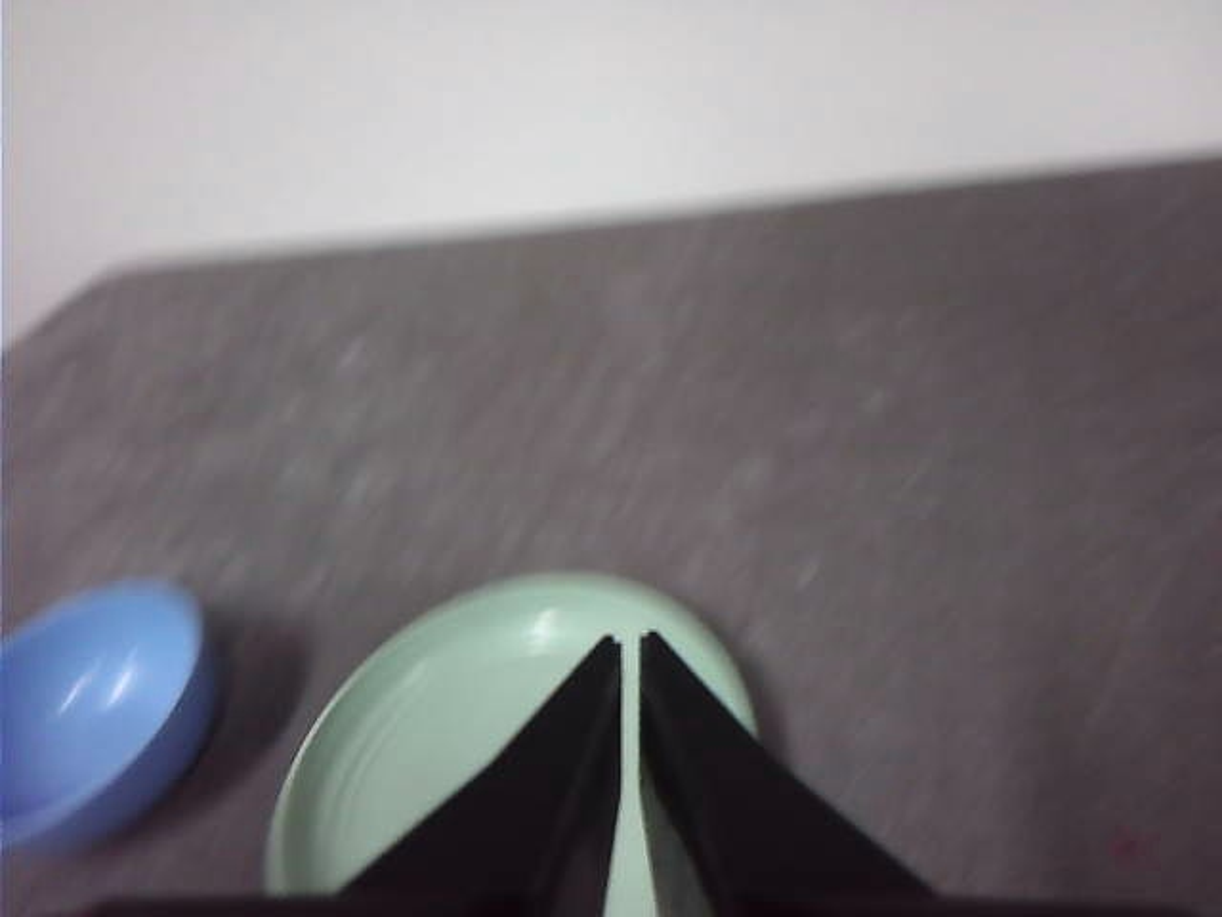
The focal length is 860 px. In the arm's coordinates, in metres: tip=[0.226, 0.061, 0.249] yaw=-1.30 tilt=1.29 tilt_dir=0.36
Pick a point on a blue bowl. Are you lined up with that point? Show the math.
Blue bowl: pixel (96, 709)
Going straight down, the gripper lands: below the image
Offset right in the image ≈ -0.336 m
Offset up in the image ≈ 0.187 m
Image right, in the arm's axes = (cos(yaw), sin(yaw)) = (cos(-1.30), sin(-1.30)) = (0.267, -0.964)
Image up, in the arm's axes = (-sin(yaw), cos(yaw)) = (0.964, 0.267)
Move = offset right × image right + offset up × image up = -0.336 × (0.267, -0.964) + 0.187 × (0.964, 0.267) = (0.091, 0.374) m
Goal = tip + move = (0.226, 0.061) + (0.091, 0.374) = (0.317, 0.435) m
Length of the move = √(0.091² + 0.374²) = 0.385 m
Lined up (within 0.02 m)? 0.385 ≥ 0.02, so no
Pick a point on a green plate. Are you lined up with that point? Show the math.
Green plate: pixel (449, 734)
Going straight down, the gripper lands: below the image
Offset right in the image ≈ -0.144 m
Offset up in the image ≈ 0.150 m
Image right, in the arm's axes = (cos(yaw), sin(yaw)) = (cos(-1.30), sin(-1.30)) = (0.267, -0.964)
Image up, in the arm's axes = (-sin(yaw), cos(yaw)) = (0.964, 0.267)
Move = offset right × image right + offset up × image up = -0.144 × (0.267, -0.964) + 0.150 × (0.964, 0.267) = (0.106, 0.179) m
Goal = tip + move = (0.226, 0.061) + (0.106, 0.179) = (0.332, 0.240) m
Length of the move = √(0.106² + 0.179²) = 0.208 m
Lined up (within 0.02 m)? 0.208 ≥ 0.02, so no
